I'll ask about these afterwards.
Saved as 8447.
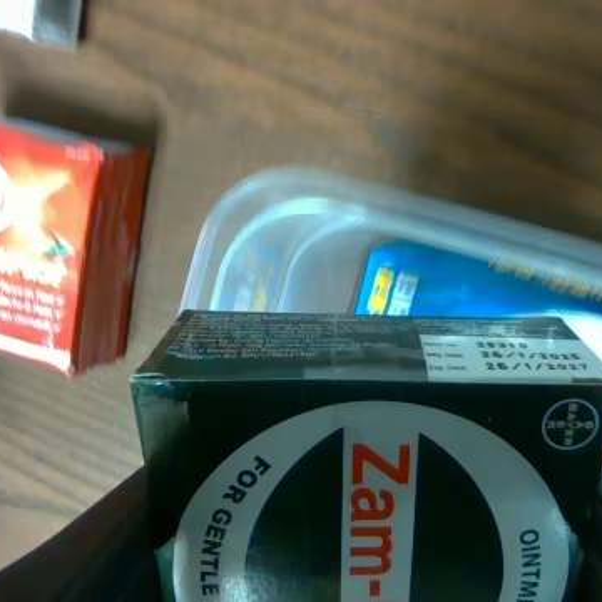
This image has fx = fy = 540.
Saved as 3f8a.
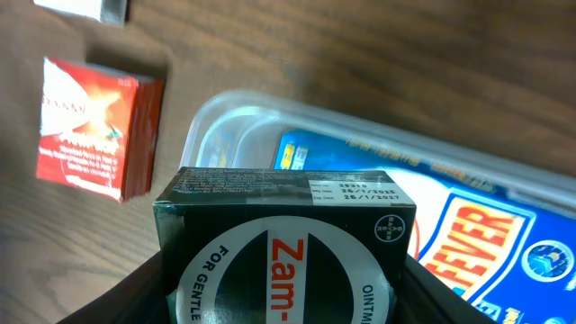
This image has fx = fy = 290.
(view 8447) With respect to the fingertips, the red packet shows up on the left side of the frame.
